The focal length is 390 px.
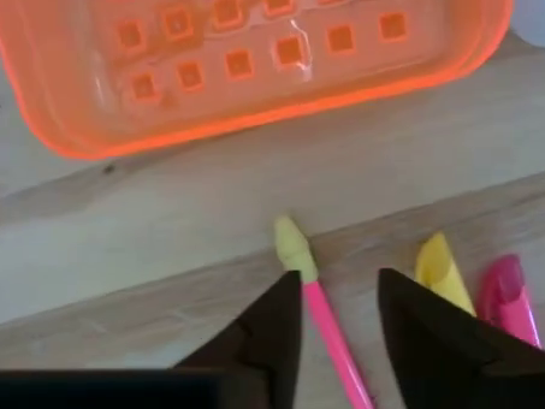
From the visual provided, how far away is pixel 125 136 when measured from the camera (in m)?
0.13

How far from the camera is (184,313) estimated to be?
156 mm

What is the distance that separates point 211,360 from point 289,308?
0.080ft

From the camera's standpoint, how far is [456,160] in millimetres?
129

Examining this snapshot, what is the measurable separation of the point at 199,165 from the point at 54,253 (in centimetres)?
7.0

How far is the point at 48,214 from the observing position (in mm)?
158

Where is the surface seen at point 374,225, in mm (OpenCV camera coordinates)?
(37, 8, 137)

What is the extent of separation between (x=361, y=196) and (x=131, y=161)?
85 mm

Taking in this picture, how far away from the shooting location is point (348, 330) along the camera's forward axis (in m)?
0.15

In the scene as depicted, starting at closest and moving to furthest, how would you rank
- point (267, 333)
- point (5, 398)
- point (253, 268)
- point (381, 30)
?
point (5, 398) → point (267, 333) → point (381, 30) → point (253, 268)

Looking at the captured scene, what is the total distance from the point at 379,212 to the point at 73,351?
0.14 meters

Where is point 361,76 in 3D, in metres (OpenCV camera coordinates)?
(0.029, -0.042, 0.126)

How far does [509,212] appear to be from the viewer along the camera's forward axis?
12.9 centimetres

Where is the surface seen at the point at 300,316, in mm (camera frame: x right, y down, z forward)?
(6, 26, 88)

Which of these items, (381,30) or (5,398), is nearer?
(5,398)

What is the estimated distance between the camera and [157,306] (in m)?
0.16

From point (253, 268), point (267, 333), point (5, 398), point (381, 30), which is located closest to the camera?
point (5, 398)

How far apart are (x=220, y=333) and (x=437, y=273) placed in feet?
0.29

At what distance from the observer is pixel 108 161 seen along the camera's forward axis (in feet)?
0.49

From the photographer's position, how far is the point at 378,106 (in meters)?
0.13

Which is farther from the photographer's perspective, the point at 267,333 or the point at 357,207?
the point at 357,207

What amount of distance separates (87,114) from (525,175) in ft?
0.47

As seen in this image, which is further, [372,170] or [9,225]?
[9,225]
